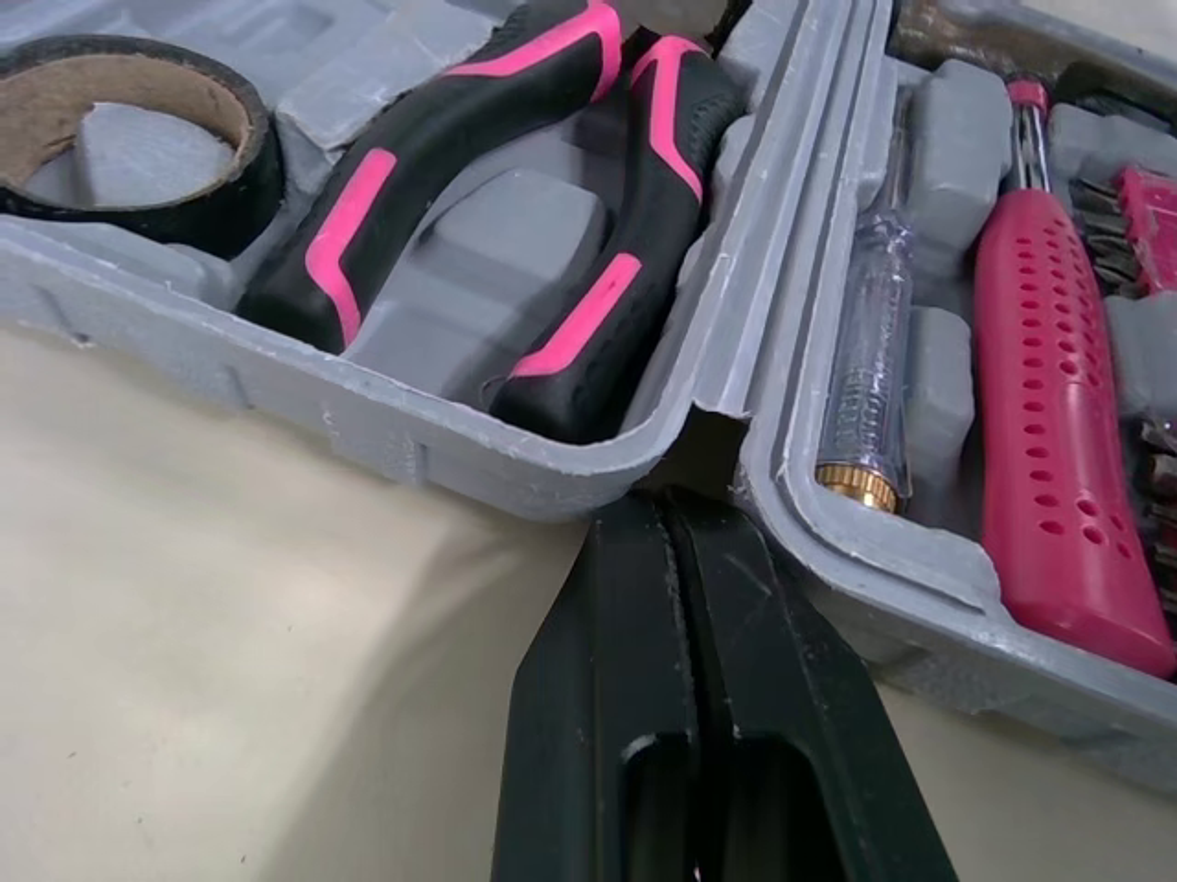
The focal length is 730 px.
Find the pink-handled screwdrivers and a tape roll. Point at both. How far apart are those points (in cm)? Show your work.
Pink-handled screwdrivers: pixel (1067, 423), depth ~ 10.1 cm
Tape roll: pixel (260, 175), depth ~ 10.3 cm
Difference across the image ~ 12.0 cm
Depth difference = 10.3 - 10.1 = 0.2 cm
Distance = sqrt(difference across the image**2 + depth difference**2) = sqrt(12.0**2 + 0.2**2) = 12.0 cm
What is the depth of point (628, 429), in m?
0.09
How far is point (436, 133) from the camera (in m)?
0.11
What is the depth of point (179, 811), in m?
0.07
